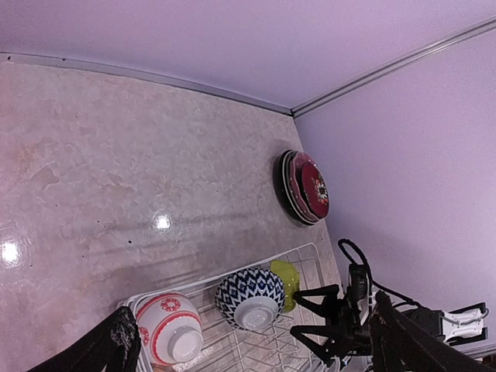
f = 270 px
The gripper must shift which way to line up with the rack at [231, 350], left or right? Left
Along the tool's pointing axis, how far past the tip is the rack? 8.0 in
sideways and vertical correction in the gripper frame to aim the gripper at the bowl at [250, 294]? Right by 0.1 in / down by 8.9 in
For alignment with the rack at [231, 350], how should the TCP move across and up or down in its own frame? Left by 1.3 in / down by 14.9 in
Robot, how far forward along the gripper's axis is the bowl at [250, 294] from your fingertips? 8.4 in
